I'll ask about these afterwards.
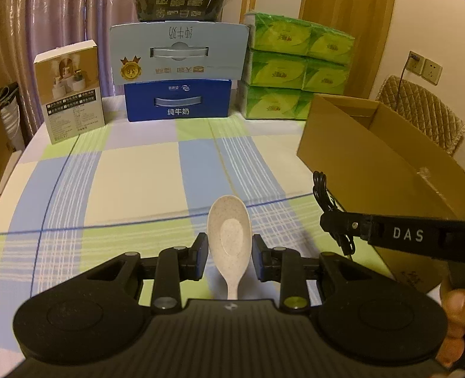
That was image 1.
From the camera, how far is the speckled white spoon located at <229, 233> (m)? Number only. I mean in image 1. 0.160
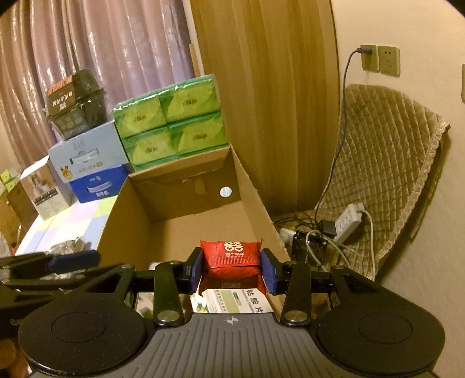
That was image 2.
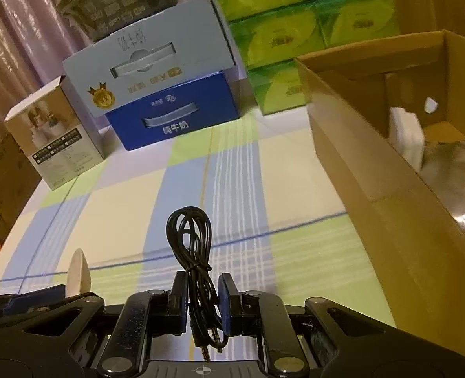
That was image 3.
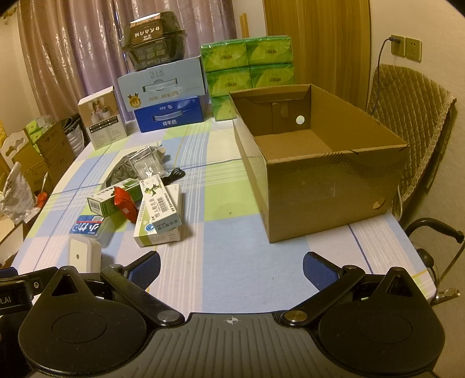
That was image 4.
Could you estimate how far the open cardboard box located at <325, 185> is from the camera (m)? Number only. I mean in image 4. 0.239
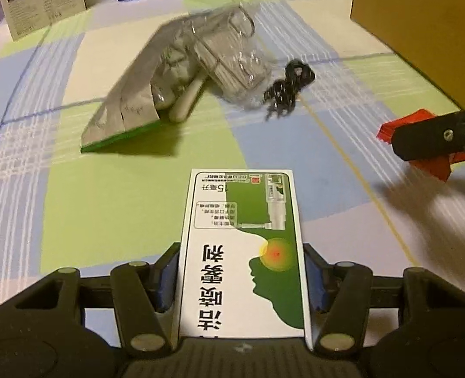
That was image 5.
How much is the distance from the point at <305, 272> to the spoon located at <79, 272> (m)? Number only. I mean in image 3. 0.183
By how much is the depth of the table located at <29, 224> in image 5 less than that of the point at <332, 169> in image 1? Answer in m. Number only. 0.136
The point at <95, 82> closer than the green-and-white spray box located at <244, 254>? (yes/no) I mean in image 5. no
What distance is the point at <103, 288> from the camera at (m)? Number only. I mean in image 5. 0.093
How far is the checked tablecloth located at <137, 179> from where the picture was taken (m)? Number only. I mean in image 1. 0.316
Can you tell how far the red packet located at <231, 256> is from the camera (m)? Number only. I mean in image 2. 0.131
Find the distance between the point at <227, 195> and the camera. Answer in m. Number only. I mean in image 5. 0.155
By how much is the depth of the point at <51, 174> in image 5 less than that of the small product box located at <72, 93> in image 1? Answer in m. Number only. 0.096
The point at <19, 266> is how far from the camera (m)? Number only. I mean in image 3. 0.371
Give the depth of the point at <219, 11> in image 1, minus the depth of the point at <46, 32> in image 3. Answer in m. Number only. -0.784
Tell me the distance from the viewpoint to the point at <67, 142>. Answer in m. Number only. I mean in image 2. 0.477
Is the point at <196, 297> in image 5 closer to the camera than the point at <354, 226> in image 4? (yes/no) yes
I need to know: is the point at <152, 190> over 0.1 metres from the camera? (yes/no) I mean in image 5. yes
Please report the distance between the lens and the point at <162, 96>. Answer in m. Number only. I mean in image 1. 0.417
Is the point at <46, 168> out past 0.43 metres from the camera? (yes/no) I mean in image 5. no
